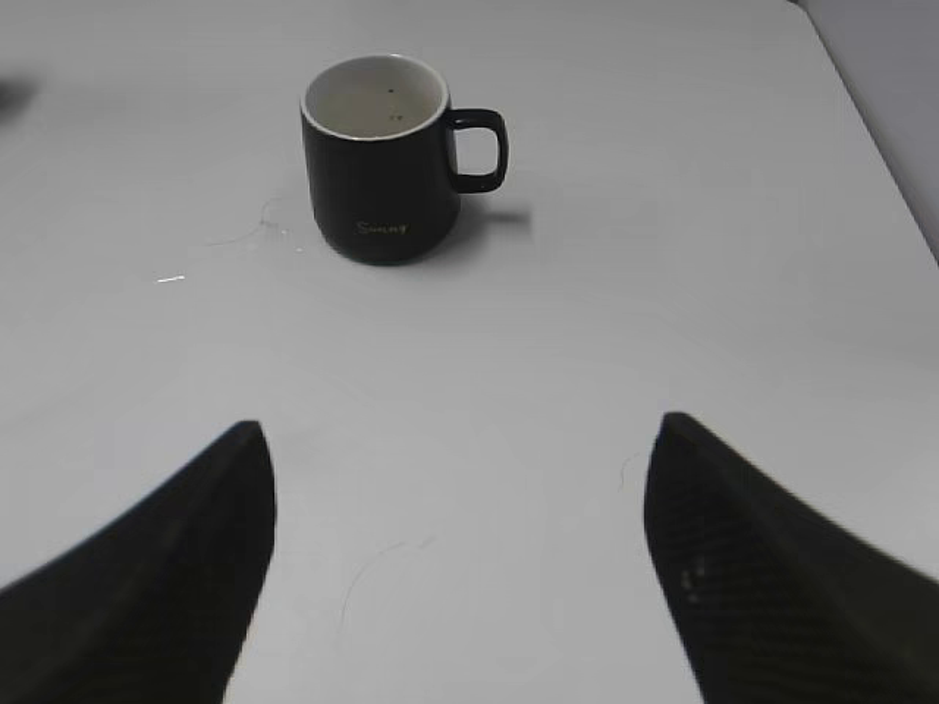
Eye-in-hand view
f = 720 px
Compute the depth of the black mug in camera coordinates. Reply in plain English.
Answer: The camera is separated from the black mug by 36.8 cm.
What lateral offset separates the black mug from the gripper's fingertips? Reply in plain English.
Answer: Laterally, the black mug lies away from the gripper tips by 3.9 cm to the left.
